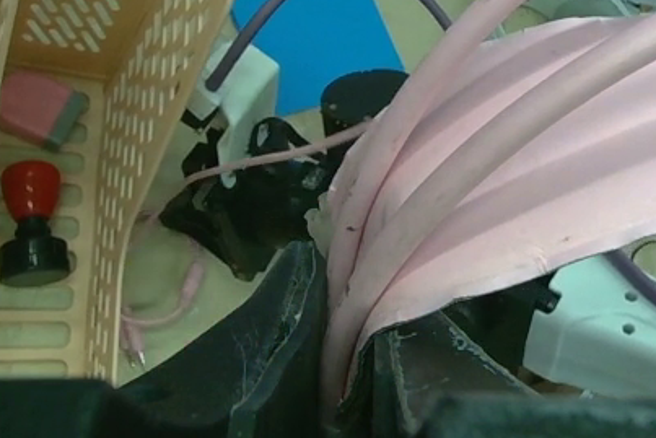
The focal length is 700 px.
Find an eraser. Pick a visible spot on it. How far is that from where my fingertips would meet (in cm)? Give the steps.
Where the fingertips would meet: at (353, 257), depth ≈ 14.8 cm
Eraser: at (41, 106), depth ≈ 47.5 cm
Ahead = object depth - fingertip depth = 47.5 - 14.8 = 32.7 cm
Right of the fingertips ≈ -23.0 cm
Down from the fingertips ≈ -4.7 cm
Straight-line distance = √(ahead² + right² + down²) = √(32.7² + (-23.0)² + (-4.7)²) = 40.3 cm
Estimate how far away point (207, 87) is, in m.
0.381
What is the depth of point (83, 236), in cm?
47.6
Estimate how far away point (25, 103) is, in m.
0.470
